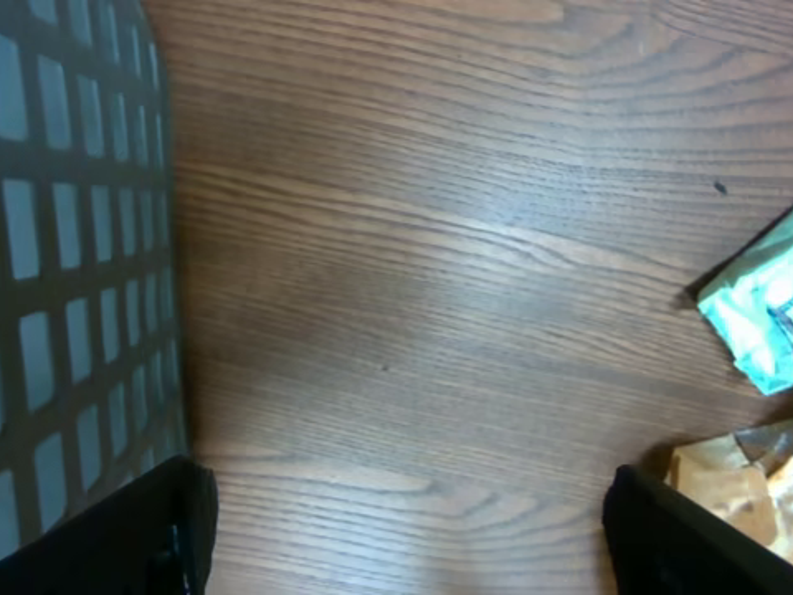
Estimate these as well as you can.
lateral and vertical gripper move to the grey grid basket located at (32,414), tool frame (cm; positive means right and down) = [-10.5, 2.4]
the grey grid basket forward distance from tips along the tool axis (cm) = 5.0
